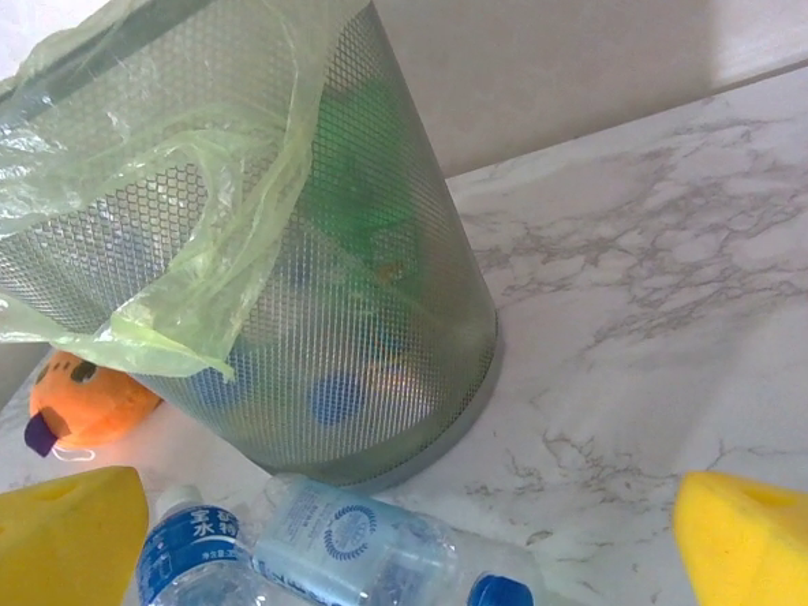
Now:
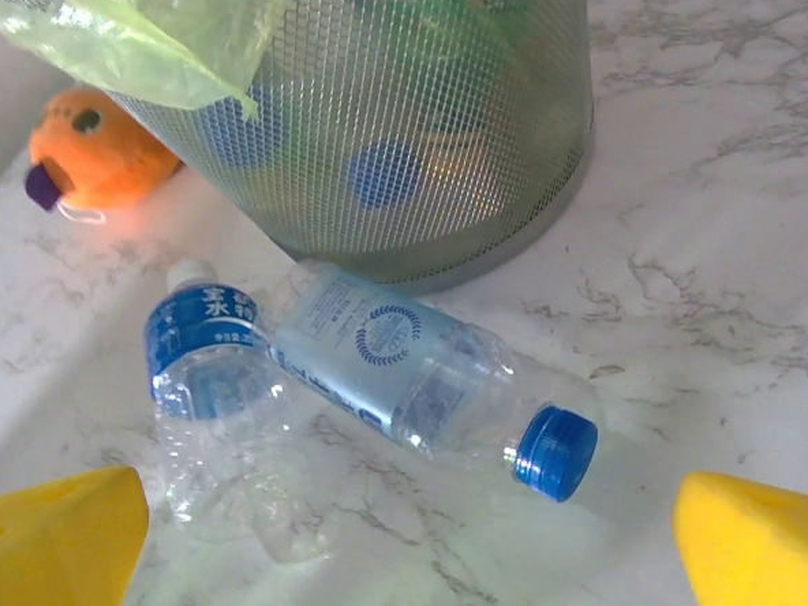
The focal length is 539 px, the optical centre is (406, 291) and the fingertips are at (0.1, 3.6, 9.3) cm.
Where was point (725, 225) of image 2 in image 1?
[609, 398]
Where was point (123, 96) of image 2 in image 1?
[134, 373]
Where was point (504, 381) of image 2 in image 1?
[453, 558]
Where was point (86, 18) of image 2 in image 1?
[118, 336]
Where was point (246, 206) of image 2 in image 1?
[225, 435]
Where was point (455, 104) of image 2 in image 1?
[383, 339]
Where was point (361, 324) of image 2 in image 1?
[327, 525]
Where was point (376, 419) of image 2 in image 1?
out of view
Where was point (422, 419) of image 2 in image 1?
[384, 603]
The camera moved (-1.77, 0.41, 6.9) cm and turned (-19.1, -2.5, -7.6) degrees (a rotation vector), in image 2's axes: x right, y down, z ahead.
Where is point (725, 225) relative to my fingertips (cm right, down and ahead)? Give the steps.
In image 1: (609, 398)
Lens distortion: small
Without the rotation = (609, 398) rotated by (19.1, 2.5, 7.6) degrees = (628, 245)
Disparity in x = 628 - 725 = -97 px
Pixels from centre = 628 - 406 = 222 px
Depth = (focal length · move right - pixels from centre · move ahead) / disparity = (539 · (-1.77) - 222 · 6.9) / (-97) = (-954.03 - 1531.8) / (-97) = -2485.83 / (-97) = 25.6 cm
Right of the camera ≈ 15.3 cm
Down from the camera ≈ -3.1 cm
Offset = (right, down, depth) - fingertips = (15.3, -3.1, 25.6) - (0.1, 3.6, 9.3) = (15.2, -6.7, 16.3) cm
If I closed now, would that point be between the fingertips? no
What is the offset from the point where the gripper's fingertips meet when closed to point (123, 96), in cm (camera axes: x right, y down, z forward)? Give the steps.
In image 1: (134, 373)
Lens distortion: small
Without the rotation = (134, 373) rotated by (19.1, 2.5, 7.6) degrees = (163, 157)
Disparity in y = 157 - 96 = 61 px
Pixels from centre = 157 - 291 = -134 px
Depth = (focal length · move down - pixels from centre · move ahead) / disparity = (539 · 0.41 - (-134) · 6.9) / 61 = (220.99 - (-924.6)) / 61 = 1145.59 / 61 = 18.8 cm
Right of the camera = (x - centre x) · depth / focal length = (123 - 406) · 18.8 / 539 = -9.9 cm
Down from the camera = (y - centre y) · depth / focal length = (96 - 291) · 18.8 / 539 = -6.8 cm
Offset = (right, down, depth) - fingertips = (-9.9, -6.8, 18.8) - (0.1, 3.6, 9.3) = (-10.0, -10.4, 9.5) cm
If I closed now, would that point be between the fingertips? no
